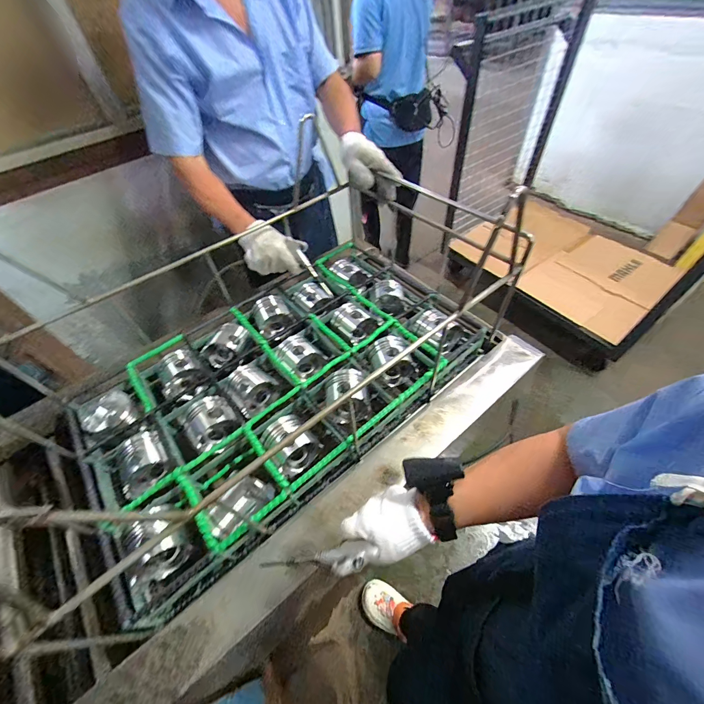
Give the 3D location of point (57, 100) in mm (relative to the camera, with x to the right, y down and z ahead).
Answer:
(-743, -636, 814)

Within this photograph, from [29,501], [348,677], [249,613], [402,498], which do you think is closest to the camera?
[402,498]

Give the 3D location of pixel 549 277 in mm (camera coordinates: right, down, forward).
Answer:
(983, -372, 1601)

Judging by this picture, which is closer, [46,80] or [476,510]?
[476,510]

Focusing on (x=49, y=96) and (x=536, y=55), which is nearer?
(x=49, y=96)

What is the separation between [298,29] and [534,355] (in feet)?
3.211

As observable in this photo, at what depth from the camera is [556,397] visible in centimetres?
146.6

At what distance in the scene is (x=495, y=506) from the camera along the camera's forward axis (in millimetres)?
378

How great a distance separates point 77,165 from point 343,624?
5.327 ft

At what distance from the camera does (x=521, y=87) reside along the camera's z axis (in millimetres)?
1831

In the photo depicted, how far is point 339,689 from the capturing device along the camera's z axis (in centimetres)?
95.0

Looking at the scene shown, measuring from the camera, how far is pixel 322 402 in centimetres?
70.9

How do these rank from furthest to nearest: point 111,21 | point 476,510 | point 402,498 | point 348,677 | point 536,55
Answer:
1. point 536,55
2. point 348,677
3. point 111,21
4. point 402,498
5. point 476,510

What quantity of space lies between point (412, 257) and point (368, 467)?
1.796 m

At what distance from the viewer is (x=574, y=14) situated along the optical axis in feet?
5.874

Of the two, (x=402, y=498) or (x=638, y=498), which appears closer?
(x=638, y=498)

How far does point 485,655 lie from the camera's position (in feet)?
1.142

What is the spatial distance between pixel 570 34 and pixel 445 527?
2551 millimetres

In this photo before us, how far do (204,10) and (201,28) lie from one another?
30 mm

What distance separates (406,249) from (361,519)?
1.931m

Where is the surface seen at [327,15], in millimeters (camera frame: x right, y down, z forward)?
(-90, -1238, 1185)

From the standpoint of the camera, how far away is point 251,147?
843 millimetres

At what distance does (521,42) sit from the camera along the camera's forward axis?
1.742 m
